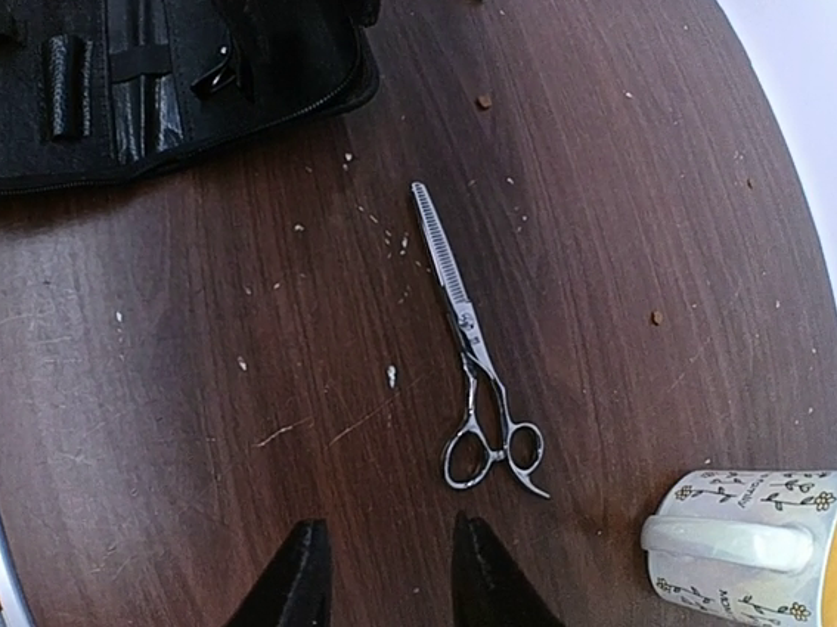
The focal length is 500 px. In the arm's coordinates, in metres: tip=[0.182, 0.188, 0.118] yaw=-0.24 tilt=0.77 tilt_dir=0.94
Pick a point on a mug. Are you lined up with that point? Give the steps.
Mug: at (749, 548)
Going straight down, the gripper lands at: (299, 478)
Gap right in the picture ≈ 0.163 m
Gap up in the picture ≈ -0.043 m
Picture right, in the arm's axes = (cos(yaw), sin(yaw)) = (cos(-0.24), sin(-0.24)) = (0.971, -0.238)
Picture up, in the arm's axes = (-sin(yaw), cos(yaw)) = (0.238, 0.971)
Move = gap right · picture right + gap up · picture up = 0.163 · (0.971, -0.238) + (-0.043) · (0.238, 0.971) = (0.148, -0.081) m
Target = tip + move = (0.182, 0.188) + (0.148, -0.081) = (0.330, 0.107) m
Length of the move = √(0.148² + (-0.081)²) = 0.169 m
Lined up (within 0.02 m)? 0.169 ≥ 0.02, so no
